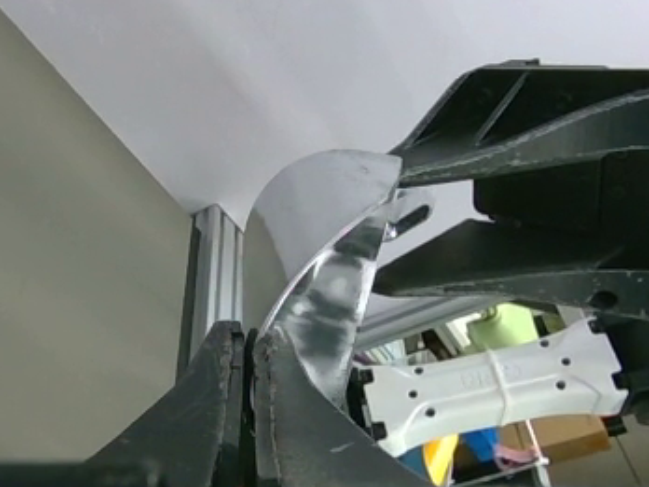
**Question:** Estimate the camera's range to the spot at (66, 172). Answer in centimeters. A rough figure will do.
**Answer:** about 60 centimeters

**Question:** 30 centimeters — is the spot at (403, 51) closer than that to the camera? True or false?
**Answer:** false

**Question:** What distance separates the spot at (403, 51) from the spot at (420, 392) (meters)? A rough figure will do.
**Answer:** about 0.34 meters

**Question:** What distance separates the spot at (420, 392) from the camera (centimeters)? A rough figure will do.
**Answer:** about 59 centimeters

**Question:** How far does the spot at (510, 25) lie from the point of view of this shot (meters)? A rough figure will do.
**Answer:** about 0.72 meters

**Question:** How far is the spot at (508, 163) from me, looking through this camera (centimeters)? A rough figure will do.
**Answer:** about 24 centimeters

